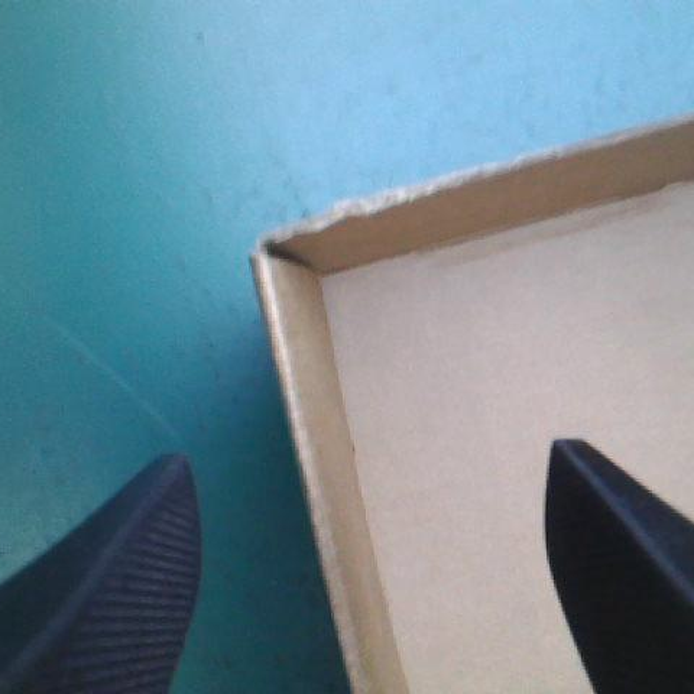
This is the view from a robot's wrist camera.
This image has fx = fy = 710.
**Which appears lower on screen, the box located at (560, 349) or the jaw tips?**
The jaw tips.

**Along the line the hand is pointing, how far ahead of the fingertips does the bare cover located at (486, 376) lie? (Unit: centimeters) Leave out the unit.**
13.8

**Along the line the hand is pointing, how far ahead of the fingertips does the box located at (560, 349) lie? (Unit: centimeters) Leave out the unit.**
14.3

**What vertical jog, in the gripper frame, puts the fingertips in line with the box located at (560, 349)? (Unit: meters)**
down: 0.036

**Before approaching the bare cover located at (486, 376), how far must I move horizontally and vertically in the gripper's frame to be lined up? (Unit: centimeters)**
right: 4.5 / down: 4.5

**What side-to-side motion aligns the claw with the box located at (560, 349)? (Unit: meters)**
right: 0.073

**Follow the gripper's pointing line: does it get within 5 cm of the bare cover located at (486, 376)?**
No.

